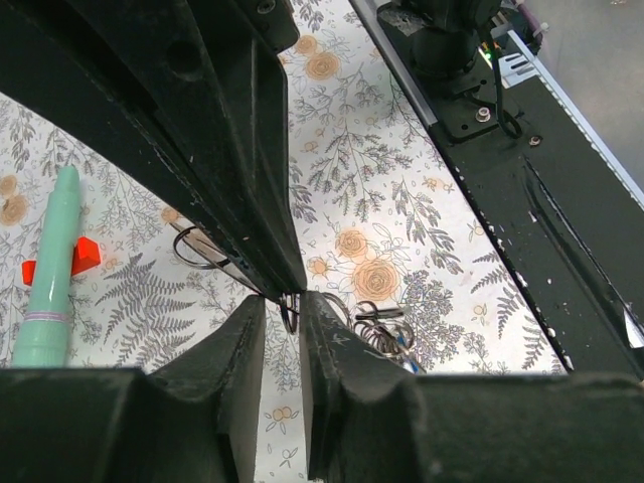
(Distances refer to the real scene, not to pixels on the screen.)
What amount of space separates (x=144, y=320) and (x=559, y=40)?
511 millimetres

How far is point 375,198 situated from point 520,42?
23.3 cm

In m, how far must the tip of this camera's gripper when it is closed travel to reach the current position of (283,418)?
0.256

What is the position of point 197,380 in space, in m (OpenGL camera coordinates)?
(-0.021, -0.023, -0.070)

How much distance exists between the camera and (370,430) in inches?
1.69

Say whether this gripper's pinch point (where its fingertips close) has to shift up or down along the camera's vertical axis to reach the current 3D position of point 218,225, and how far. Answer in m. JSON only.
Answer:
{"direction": "up", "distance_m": 0.025}

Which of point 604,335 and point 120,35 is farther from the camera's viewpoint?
point 604,335

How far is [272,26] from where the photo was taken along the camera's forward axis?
0.449 ft

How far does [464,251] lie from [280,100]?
0.969 feet

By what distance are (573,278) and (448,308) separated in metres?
0.106

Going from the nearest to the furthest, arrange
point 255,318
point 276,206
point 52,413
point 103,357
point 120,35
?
point 52,413
point 120,35
point 255,318
point 276,206
point 103,357

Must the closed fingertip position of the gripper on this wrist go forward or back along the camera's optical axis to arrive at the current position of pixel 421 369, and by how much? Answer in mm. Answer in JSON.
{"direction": "forward", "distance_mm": 219}

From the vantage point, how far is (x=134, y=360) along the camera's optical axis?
0.404 metres

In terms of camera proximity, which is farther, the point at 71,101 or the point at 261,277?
the point at 261,277

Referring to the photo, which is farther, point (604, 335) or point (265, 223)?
point (604, 335)

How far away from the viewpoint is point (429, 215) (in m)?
0.416

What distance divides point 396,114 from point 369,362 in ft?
1.360

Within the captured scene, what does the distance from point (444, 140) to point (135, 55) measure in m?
0.393

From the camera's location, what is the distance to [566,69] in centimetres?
44.9

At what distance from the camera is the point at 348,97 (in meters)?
0.478

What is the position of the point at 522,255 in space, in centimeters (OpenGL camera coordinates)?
(17.5, -1.2, -39.0)

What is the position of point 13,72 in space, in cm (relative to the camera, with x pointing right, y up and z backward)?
(-6.3, 3.5, -8.4)

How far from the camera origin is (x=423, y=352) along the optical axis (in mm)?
372

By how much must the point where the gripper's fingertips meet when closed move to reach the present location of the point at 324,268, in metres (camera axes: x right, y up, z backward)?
(0.014, -0.005, -0.263)

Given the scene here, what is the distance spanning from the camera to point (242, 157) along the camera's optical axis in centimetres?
11.3

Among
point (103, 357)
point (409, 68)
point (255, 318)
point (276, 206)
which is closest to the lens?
point (255, 318)

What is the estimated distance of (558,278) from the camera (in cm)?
37.8
